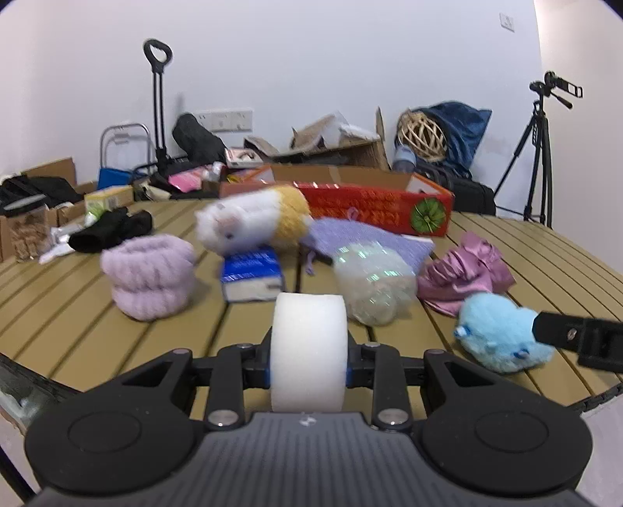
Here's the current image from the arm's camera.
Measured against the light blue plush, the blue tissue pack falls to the left in the image.
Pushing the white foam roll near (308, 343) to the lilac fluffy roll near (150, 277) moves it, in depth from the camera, farther
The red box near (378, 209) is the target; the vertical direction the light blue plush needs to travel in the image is up.
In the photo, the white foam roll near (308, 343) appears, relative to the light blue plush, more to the left.
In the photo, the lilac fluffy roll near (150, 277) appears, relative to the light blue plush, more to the left.
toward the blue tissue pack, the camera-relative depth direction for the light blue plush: farther
